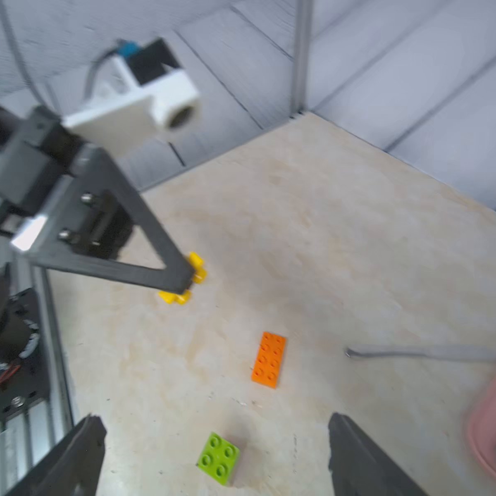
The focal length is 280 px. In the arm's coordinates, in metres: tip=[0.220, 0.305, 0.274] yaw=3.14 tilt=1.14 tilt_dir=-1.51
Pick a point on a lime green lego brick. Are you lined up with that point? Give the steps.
Lime green lego brick: at (218, 459)
Going straight down, the gripper lands at: (251, 474)
Offset right in the picture ≈ -0.028 m
Offset up in the picture ≈ 0.009 m
Picture right, in the arm's axes = (cos(yaw), sin(yaw)) = (cos(3.14), sin(3.14)) = (-1.000, 0.002)
Picture up, in the arm's axes = (-sin(yaw), cos(yaw)) = (-0.002, -1.000)
Move = offset right · picture right + offset up · picture up = -0.028 · (-1.000, 0.002) + 0.009 · (-0.002, -1.000) = (0.028, -0.009) m
Goal = tip + move = (0.220, 0.305) + (0.028, -0.009) = (0.248, 0.296) m
Length of the move = √(0.028² + (-0.009)²) = 0.029 m
Lined up (within 0.02 m)? 0.029 ≥ 0.02, so no
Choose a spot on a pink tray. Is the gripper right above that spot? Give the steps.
Pink tray: at (493, 412)
Going straight down, the gripper lands at: (251, 474)
Offset right in the picture ≈ 0.262 m
Offset up in the picture ≈ 0.050 m
Picture right, in the arm's axes = (cos(yaw), sin(yaw)) = (cos(3.14), sin(3.14)) = (-1.000, 0.002)
Picture up, in the arm's axes = (-sin(yaw), cos(yaw)) = (-0.002, -1.000)
Move = offset right · picture right + offset up · picture up = 0.262 · (-1.000, 0.002) + 0.050 · (-0.002, -1.000) = (-0.262, -0.049) m
Goal = tip + move = (0.220, 0.305) + (-0.262, -0.049) = (-0.042, 0.256) m
Length of the move = √((-0.262)² + (-0.049)²) = 0.267 m
Lined up (within 0.02 m)? 0.267 ≥ 0.02, so no
